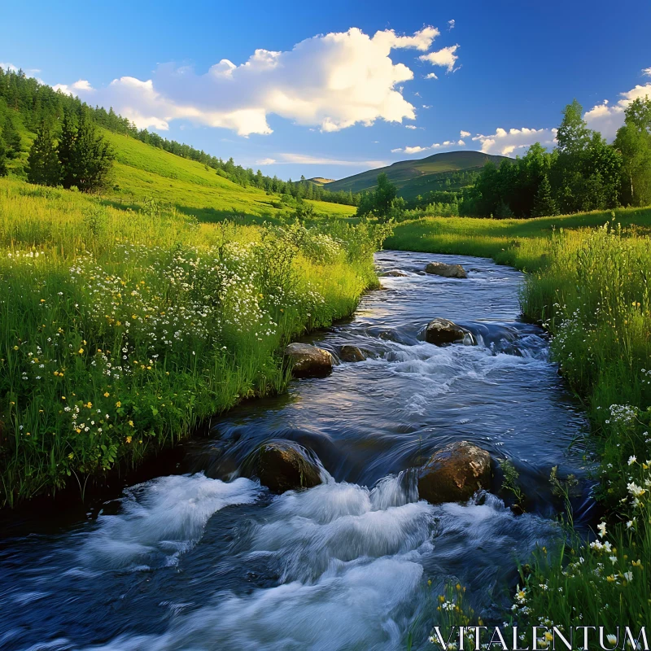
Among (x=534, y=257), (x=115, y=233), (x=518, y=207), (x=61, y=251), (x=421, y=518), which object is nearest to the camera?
(x=421, y=518)

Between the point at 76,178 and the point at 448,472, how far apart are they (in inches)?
3051

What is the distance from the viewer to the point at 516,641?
9.35 feet

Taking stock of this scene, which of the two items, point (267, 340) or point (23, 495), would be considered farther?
point (267, 340)

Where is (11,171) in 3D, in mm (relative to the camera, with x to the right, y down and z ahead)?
(-49552, -24358, 76125)

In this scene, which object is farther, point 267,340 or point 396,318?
point 396,318

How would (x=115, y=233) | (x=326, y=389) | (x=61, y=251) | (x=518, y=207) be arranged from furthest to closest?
1. (x=518, y=207)
2. (x=115, y=233)
3. (x=61, y=251)
4. (x=326, y=389)

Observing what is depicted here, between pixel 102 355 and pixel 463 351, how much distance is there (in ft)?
24.4

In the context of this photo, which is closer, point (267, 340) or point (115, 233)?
point (267, 340)

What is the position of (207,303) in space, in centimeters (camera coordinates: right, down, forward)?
(-216, -41, 880)

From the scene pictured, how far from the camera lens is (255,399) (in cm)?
797

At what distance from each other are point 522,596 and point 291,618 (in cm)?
186

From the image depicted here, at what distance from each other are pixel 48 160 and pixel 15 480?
75.9 meters

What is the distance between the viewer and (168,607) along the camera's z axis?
3906 mm

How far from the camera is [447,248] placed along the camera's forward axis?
35.0 m

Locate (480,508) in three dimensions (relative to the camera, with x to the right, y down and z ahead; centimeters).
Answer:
(164, 193, 509)

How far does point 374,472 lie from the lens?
588 centimetres

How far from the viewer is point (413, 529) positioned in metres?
4.86

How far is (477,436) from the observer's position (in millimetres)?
6500

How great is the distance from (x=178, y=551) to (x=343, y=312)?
31.0 feet

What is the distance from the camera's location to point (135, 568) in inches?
173

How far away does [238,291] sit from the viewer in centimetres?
928

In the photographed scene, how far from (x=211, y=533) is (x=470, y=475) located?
284 centimetres
